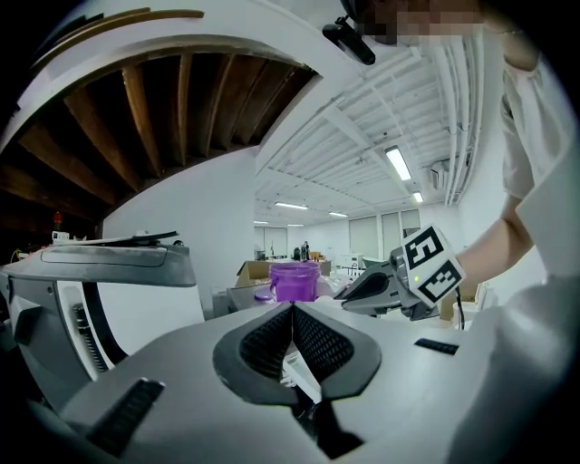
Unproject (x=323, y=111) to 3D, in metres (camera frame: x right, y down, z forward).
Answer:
(0.334, -1.210, 1.055)

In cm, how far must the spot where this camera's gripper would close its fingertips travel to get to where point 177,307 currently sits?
36.8

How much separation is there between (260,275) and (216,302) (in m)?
0.47

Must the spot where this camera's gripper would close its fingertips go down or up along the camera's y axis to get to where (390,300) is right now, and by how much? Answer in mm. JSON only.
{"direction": "down", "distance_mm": 42}

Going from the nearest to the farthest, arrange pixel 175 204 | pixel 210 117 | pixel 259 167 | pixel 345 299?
pixel 345 299
pixel 210 117
pixel 175 204
pixel 259 167

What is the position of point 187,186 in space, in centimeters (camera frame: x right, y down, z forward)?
(-112.6, -53.1, 126.6)

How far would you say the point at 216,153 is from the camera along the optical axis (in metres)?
1.38

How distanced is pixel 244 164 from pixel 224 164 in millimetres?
283

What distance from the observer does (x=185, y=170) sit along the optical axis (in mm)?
1232

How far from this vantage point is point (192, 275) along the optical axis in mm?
382

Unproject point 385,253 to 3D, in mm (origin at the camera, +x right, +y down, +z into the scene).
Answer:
(3763, 752, 4672)

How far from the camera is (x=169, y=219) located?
3.849 feet

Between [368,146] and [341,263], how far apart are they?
4819 mm

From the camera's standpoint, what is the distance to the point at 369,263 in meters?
5.04

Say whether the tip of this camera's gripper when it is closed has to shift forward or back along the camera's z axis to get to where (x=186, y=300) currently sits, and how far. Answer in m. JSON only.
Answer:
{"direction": "forward", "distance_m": 0.197}

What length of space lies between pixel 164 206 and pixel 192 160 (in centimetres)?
58.3

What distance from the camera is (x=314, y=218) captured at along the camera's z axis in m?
5.35

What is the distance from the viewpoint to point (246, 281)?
105.2 centimetres

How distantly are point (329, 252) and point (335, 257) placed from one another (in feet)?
1.14

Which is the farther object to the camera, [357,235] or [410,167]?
[357,235]

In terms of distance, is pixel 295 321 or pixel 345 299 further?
pixel 345 299

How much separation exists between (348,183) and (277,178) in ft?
5.92

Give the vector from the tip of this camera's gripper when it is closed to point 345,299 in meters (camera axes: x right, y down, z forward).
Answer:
(0.094, 0.065, 0.114)

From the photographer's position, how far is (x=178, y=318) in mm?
269

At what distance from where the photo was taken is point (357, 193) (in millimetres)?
3780

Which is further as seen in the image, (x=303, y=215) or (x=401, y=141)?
(x=303, y=215)

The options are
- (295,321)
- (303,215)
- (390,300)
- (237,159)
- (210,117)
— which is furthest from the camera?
(303,215)
